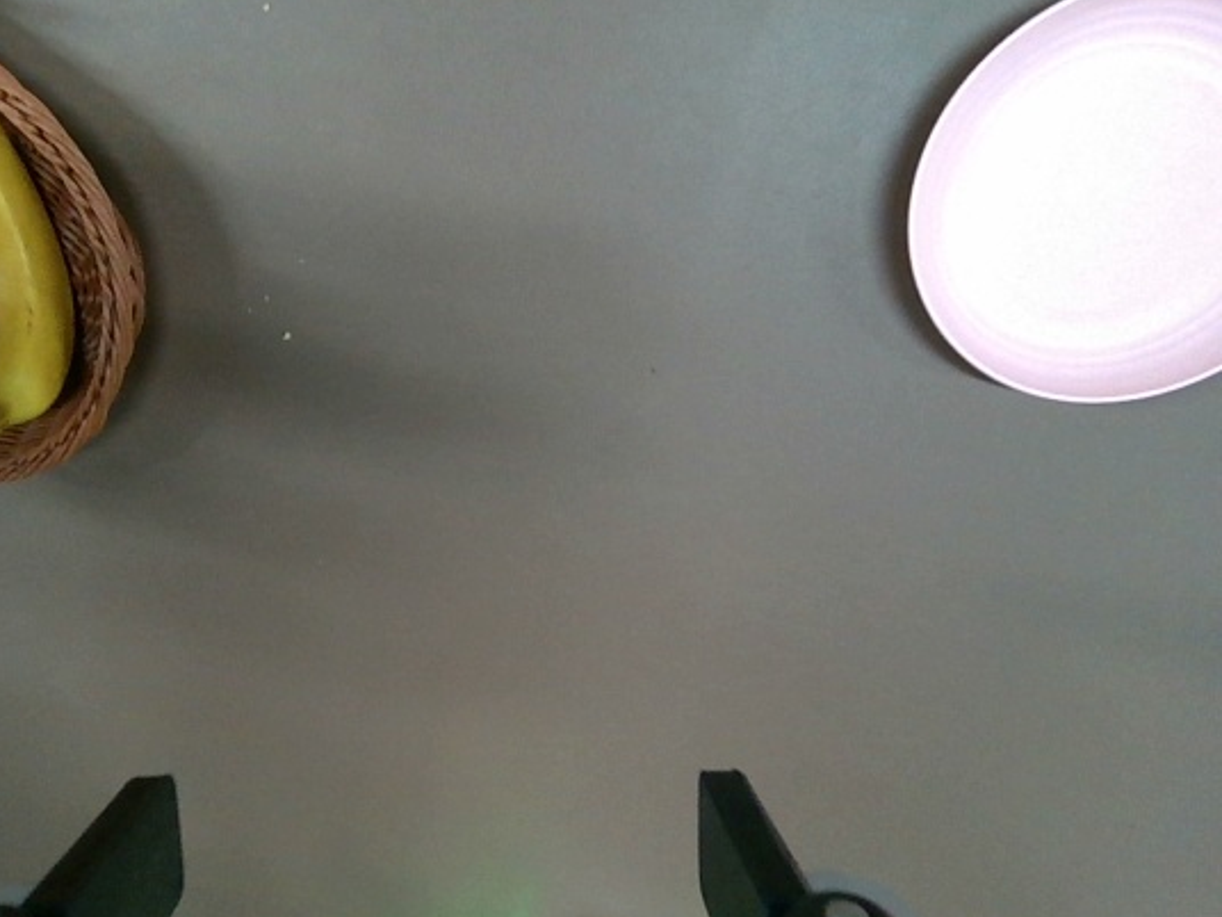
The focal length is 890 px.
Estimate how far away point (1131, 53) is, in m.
0.412
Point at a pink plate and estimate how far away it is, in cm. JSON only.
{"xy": [1068, 188], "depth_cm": 43.4}
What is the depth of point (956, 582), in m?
0.517
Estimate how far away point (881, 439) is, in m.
0.496
